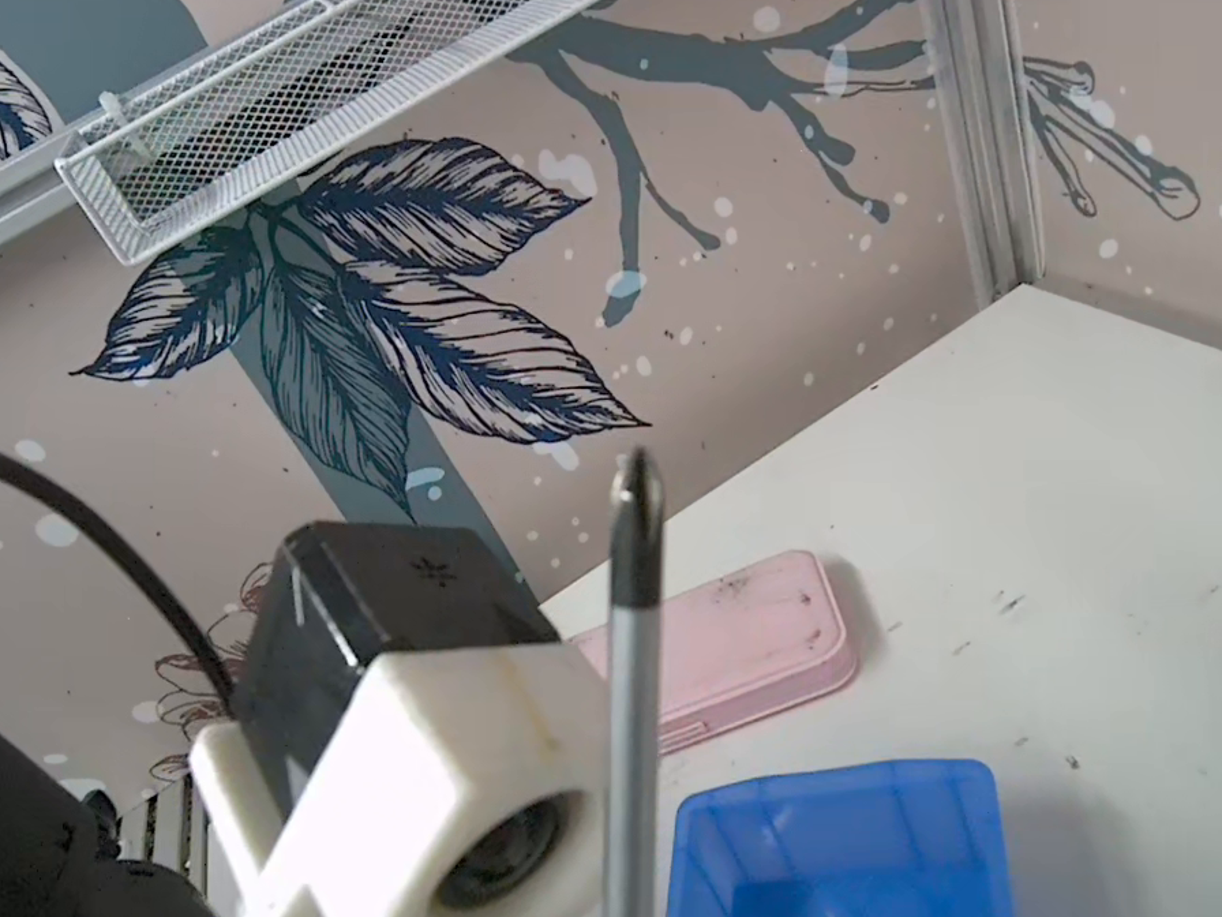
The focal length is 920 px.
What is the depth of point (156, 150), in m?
0.490
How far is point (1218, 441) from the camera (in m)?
0.514
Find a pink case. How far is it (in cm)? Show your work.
Position in the image: (753, 635)
Edge pixels: (713, 581), (764, 715)
Apparent size = sqrt((764 - 713)**2 + (715 - 581)**2) = 143 px
Actual size ~ 8.5 cm
Distance = focal length * actual size / apparent size = 920 * 8.5 / 143 = 54.7 cm
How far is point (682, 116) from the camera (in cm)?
62.6
